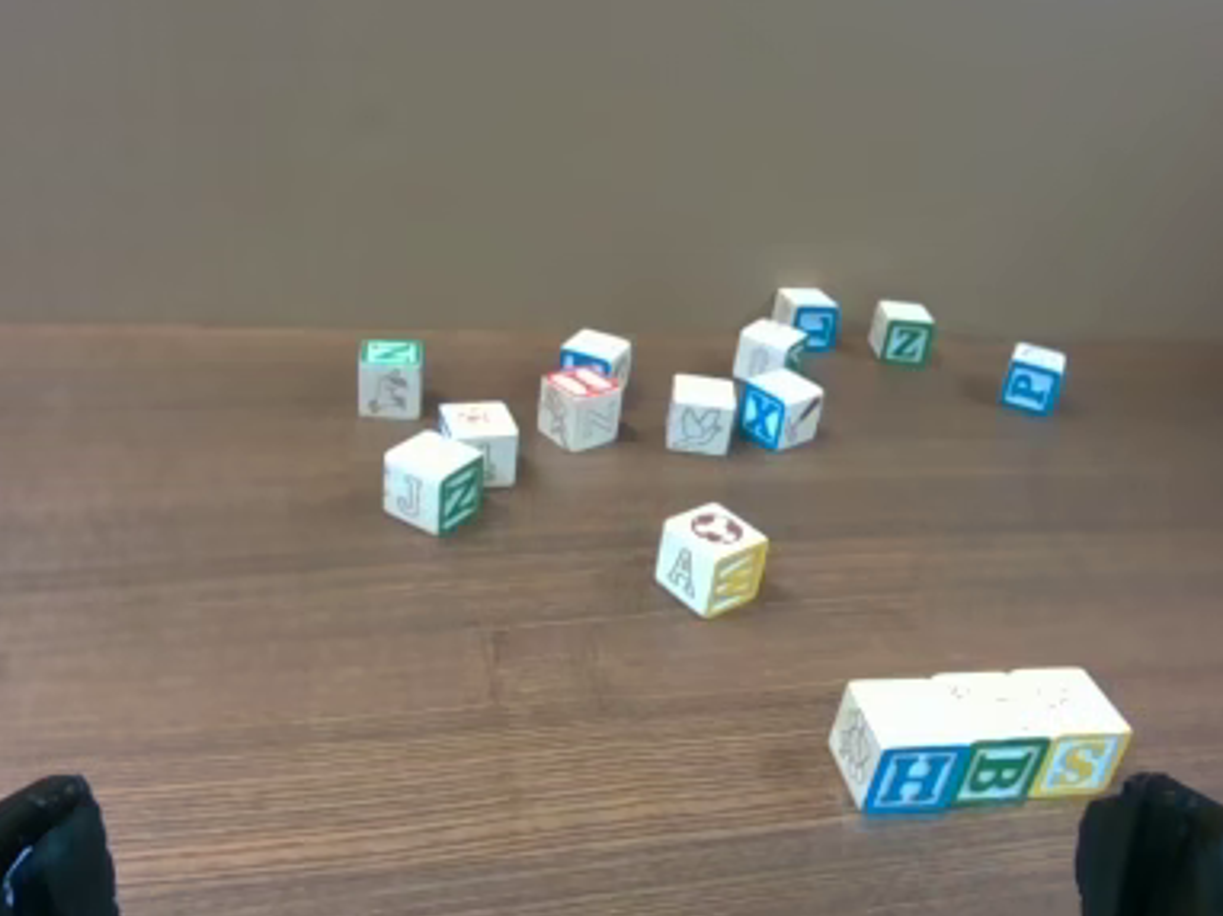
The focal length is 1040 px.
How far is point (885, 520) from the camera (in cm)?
48.7
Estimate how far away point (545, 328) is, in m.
0.639
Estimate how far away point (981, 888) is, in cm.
30.9
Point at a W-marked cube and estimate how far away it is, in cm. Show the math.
Location: (581, 395)
Edge pixels: (539, 409), (619, 409)
Size in the image = 619 − 539 = 80 px
Physical size ≈ 3.9 cm
Distance = focal length × physical size ÷ size in the image = 1040 × 3.9 ÷ 80 = 50.7 cm
